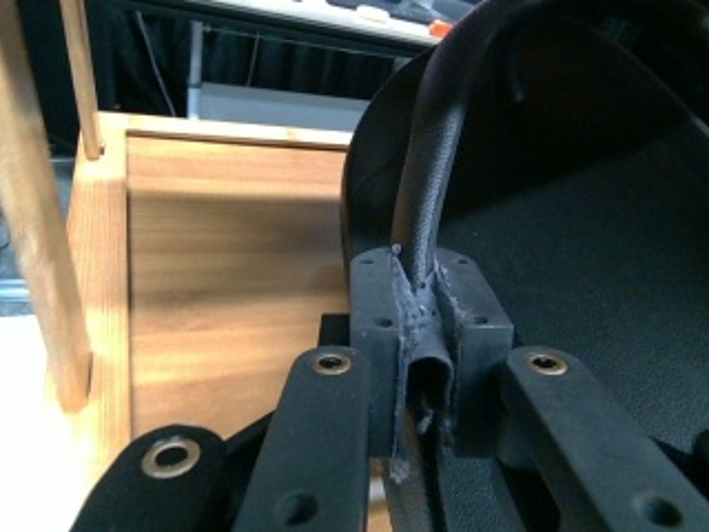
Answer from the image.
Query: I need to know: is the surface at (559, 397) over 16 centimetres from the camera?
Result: Nope
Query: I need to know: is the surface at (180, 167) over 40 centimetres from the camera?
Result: Nope
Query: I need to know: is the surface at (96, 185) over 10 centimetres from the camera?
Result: Yep
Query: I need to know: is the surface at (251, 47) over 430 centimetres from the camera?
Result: Nope
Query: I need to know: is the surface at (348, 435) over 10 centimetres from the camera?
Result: Nope
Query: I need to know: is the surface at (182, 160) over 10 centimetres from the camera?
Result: Yep
